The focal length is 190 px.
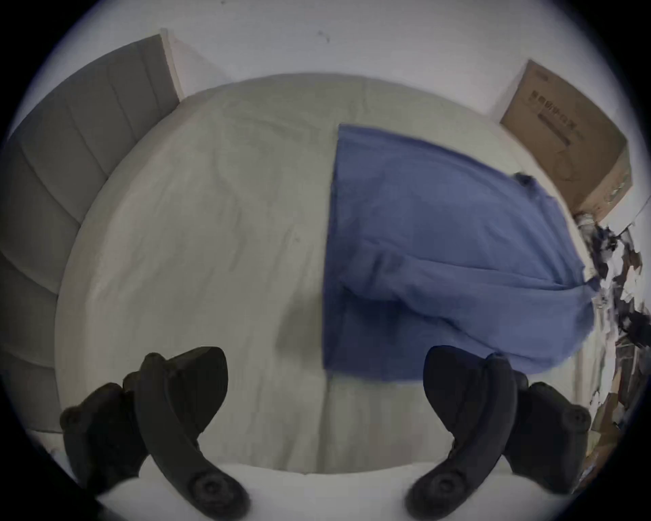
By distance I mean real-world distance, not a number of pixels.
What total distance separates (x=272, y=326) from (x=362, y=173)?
0.185 m

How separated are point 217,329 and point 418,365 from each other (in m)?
0.156

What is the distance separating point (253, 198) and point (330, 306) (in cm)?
13.3

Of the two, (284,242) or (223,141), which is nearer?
(284,242)

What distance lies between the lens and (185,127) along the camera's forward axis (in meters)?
0.288

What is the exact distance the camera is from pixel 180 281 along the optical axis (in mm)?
143

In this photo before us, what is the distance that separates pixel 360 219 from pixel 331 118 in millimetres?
231

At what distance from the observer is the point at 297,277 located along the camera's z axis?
0.149 meters

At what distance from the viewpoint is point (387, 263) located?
6.16 inches

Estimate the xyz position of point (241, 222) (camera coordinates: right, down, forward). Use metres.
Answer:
(-0.081, -0.038, 0.171)

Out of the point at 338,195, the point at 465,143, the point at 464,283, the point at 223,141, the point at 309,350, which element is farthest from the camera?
the point at 465,143

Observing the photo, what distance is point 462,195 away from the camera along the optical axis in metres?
0.203

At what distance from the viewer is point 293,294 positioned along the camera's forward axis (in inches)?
5.64

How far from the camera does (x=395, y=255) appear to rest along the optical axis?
16.0cm

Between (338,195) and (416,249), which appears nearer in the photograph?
(416,249)

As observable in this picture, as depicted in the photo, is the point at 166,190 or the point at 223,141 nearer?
the point at 166,190

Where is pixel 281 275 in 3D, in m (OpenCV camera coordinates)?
(-0.035, 0.011, 0.150)

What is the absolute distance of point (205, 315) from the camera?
132mm

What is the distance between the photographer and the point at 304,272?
15.1 centimetres

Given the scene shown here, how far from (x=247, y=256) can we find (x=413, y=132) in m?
0.340

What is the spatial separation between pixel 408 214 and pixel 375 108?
11.80 inches

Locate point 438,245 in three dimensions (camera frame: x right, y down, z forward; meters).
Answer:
(0.110, -0.016, 0.167)

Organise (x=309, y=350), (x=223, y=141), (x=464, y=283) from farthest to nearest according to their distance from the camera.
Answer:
(x=223, y=141) > (x=464, y=283) > (x=309, y=350)
